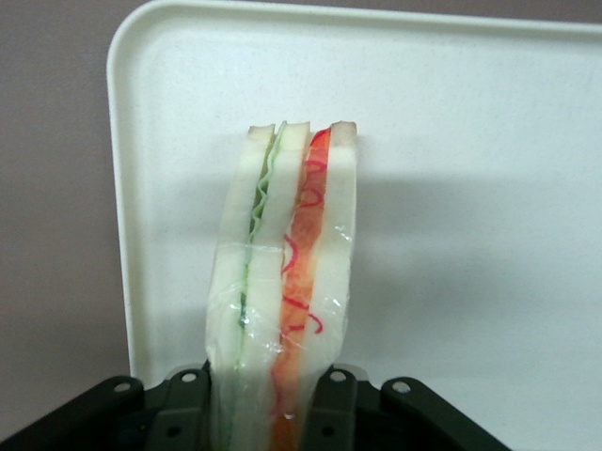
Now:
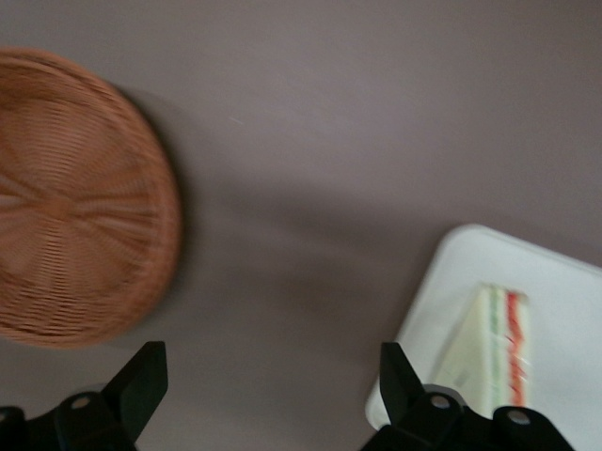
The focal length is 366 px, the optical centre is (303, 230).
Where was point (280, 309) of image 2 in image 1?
out of view
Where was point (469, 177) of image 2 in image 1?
out of view
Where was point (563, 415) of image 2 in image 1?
[500, 347]
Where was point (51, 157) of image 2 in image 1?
out of view
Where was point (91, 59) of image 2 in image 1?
out of view
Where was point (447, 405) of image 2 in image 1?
on the gripper
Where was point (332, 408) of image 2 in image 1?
out of view
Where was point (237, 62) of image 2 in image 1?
out of view
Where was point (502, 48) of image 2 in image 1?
out of view
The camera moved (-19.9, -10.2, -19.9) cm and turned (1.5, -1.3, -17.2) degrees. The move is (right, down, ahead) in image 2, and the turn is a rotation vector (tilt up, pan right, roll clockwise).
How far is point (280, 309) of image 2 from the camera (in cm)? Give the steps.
Same point in image 1: out of view, so can't triangulate
Estimated depth ≈ 41.2 cm
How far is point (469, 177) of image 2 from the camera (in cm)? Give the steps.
Same point in image 1: out of view, so can't triangulate
Estimated depth ≈ 36.4 cm
